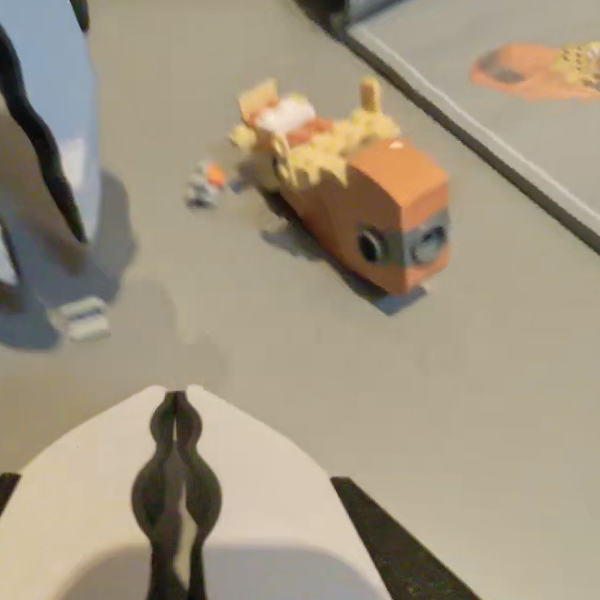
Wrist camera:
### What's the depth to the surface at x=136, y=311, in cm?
20.9

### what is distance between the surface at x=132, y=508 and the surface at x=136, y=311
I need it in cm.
14.0

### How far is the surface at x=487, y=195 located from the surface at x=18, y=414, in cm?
19.6

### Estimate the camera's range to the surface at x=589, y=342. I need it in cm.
19.3

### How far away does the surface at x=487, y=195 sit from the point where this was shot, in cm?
23.4

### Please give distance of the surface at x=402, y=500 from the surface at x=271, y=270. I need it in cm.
10.1

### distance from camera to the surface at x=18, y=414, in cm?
18.1

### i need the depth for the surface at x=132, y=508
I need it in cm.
7.8

